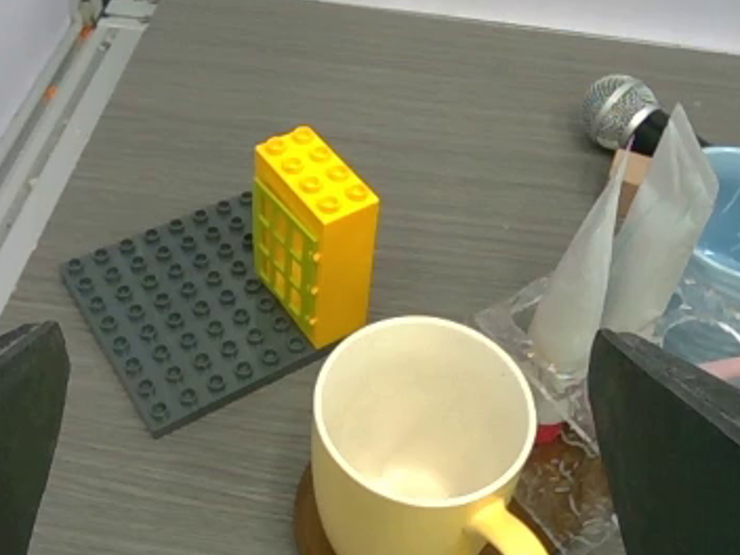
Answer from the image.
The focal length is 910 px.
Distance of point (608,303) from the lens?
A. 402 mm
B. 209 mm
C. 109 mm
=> A
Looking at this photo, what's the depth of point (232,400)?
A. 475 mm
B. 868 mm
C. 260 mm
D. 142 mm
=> A
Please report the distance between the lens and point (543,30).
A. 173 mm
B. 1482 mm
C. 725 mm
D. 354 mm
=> C
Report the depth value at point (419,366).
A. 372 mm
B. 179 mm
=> A
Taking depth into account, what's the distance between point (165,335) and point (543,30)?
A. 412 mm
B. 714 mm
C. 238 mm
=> A
